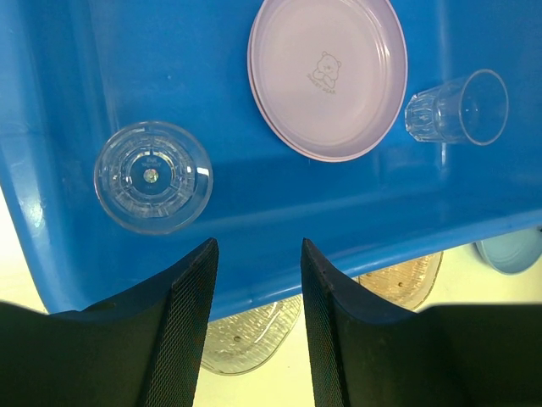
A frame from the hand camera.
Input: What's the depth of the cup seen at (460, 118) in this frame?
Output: 36.8 cm
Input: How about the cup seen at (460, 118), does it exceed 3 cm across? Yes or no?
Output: Yes
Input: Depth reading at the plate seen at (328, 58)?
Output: 36.8 cm
